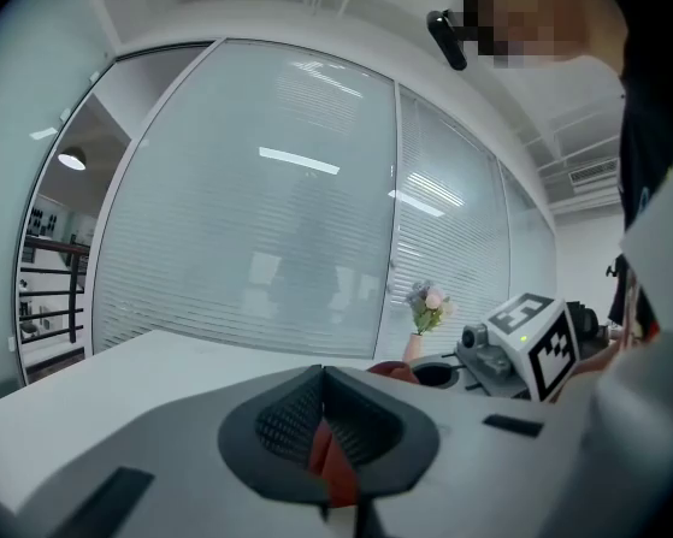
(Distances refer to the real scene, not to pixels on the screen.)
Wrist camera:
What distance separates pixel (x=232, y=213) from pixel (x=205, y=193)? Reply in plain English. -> I'd say 0.130 metres.
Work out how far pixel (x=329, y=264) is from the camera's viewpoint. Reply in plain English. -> It's roughly 0.629 metres from the lens.
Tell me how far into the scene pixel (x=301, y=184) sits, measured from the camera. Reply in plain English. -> 0.615 metres, roughly.
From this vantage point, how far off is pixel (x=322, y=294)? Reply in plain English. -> That's 0.614 metres.
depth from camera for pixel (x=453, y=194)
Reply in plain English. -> That's 0.887 metres.
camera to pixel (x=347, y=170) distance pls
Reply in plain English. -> 0.678 metres.
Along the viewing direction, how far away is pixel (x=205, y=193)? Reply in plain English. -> Maybe 0.505 metres.
